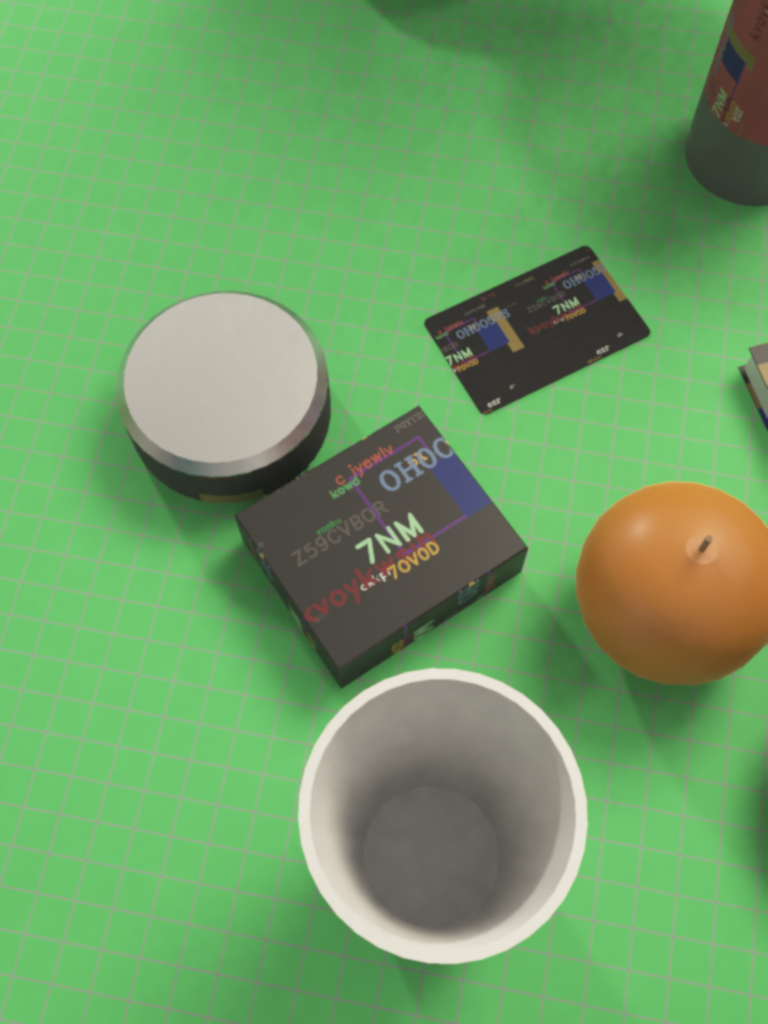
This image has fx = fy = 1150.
farther of the box at (381, 544) and the card at (536, 329): The card.
dist the box at (381, 544) to the cup at (442, 816): 103 mm.
the can at (225, 396) distance from lens: 454 mm.
distant one of the spot at (213, 434), the spot at (516, 203): The spot at (516, 203).
